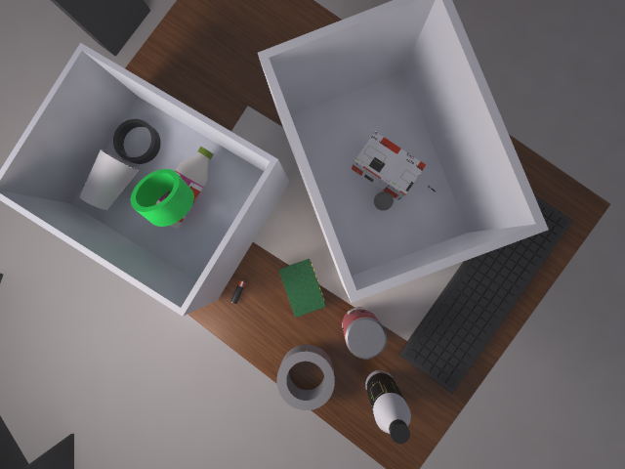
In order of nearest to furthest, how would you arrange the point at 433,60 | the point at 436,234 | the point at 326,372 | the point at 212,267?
1. the point at 212,267
2. the point at 433,60
3. the point at 326,372
4. the point at 436,234

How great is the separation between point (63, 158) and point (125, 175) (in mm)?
113

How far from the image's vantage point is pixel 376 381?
0.624 metres

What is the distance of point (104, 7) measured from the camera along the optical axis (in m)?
1.325

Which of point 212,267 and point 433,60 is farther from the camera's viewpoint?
point 433,60

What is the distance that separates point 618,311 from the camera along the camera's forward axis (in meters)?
1.367

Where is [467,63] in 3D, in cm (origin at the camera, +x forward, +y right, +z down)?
(47.6, 23.0, -25.5)

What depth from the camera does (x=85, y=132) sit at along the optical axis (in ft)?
2.111

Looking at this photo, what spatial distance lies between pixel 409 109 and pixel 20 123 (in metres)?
1.798

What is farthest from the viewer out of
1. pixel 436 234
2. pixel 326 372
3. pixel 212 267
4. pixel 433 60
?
pixel 436 234

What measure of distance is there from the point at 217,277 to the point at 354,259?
280mm

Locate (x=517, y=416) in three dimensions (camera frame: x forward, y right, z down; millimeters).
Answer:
(1361, 869, 774)

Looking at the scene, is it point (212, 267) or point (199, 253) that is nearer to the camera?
point (212, 267)

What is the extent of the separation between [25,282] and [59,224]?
1281 mm

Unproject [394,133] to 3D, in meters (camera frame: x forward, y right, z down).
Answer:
(0.691, 0.176, -0.218)

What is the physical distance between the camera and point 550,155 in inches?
55.47

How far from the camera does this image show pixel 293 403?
628mm

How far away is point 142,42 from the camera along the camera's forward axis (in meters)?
1.505

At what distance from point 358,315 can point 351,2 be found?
1.506m

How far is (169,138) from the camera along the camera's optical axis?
0.709 meters

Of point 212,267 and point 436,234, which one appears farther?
point 436,234

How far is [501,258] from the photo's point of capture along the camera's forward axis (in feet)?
2.154

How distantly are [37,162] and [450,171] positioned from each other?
2.582ft
